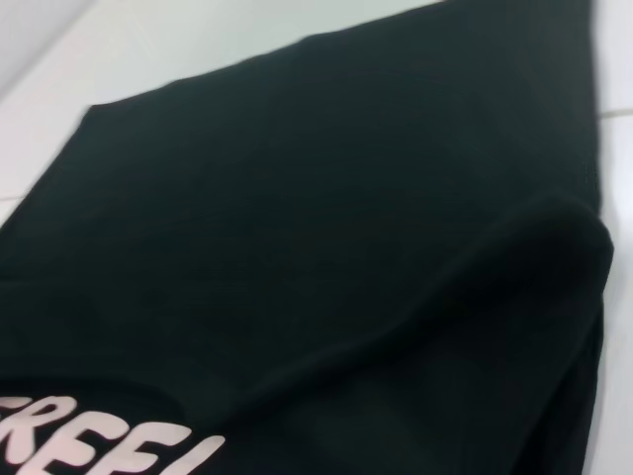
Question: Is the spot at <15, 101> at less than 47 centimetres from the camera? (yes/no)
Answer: No.

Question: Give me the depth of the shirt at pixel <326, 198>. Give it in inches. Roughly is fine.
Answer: Roughly 15 inches.

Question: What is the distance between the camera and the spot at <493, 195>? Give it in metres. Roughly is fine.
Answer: Roughly 0.33 metres.

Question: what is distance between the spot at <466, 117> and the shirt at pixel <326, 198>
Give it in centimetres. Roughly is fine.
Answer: Roughly 10 centimetres.

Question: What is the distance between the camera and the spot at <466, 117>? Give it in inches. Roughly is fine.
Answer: Roughly 15 inches.

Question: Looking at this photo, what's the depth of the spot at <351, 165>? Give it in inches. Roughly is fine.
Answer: Roughly 16 inches.

